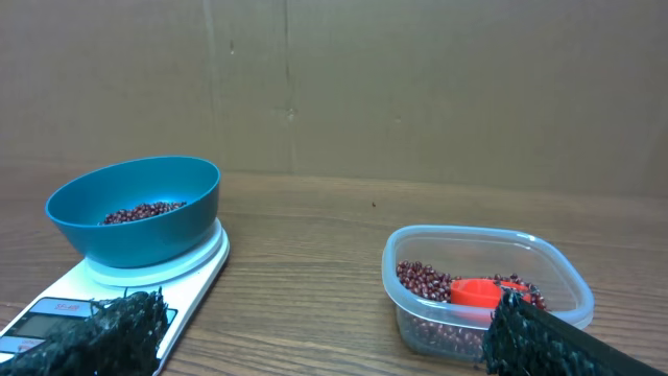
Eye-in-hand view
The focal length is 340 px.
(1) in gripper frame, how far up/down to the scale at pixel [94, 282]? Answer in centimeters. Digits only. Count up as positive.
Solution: -15.9
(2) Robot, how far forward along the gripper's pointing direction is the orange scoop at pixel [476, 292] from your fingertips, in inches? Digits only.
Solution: 6.2
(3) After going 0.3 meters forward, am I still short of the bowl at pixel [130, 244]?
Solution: No.
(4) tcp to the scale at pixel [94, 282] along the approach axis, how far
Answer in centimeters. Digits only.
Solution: 19.6
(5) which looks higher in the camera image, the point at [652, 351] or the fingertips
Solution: The fingertips.
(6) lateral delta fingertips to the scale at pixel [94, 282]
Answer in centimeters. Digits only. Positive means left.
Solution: 24.1
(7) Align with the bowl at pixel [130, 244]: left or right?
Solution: left
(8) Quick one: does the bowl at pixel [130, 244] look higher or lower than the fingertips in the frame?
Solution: Higher.
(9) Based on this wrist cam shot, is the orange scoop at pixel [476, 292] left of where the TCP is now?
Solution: No.
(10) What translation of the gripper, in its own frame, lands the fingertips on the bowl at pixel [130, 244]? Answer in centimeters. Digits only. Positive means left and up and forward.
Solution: (18.4, -10.5, 18.5)
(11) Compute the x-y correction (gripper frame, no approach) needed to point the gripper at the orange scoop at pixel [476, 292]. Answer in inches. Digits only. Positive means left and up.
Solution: (-4.9, -5.3)
